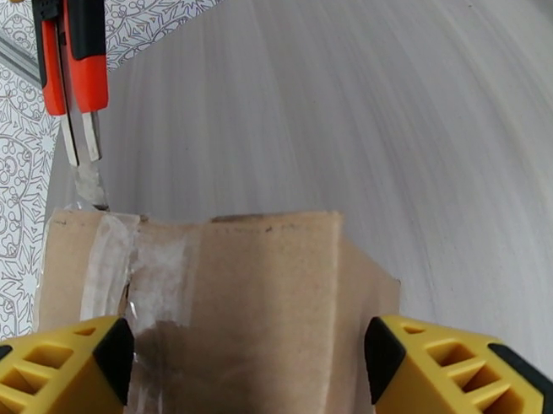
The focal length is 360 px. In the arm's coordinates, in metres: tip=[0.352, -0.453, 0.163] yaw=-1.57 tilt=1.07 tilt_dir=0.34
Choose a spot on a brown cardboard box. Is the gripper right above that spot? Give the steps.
Brown cardboard box: pixel (258, 284)
Where the gripper would land: (366, 335)
Error right in the picture ≈ 0.006 m, after correcting for the viewing angle (in raw pixels, the point is left of the landing spot)
Error up in the picture ≈ 0.015 m
Picture right, in the arm's axes = (cos(yaw), sin(yaw)) = (cos(-1.57), sin(-1.57)) = (0.001, -1.000)
Picture up, in the arm's axes = (-sin(yaw), cos(yaw)) = (1.000, 0.001)
Move = error right * picture right + error up * picture up = 0.006 * (0.001, -1.000) + 0.015 * (1.000, 0.001) = (0.015, -0.006) m
Target = tip + move = (0.352, -0.453) + (0.015, -0.006) = (0.367, -0.459) m
Length of the move = sqrt(0.015^2 + (-0.006)^2) = 0.016 m
Lined up (within 0.02 m)? 0.016 < 0.02, so yes
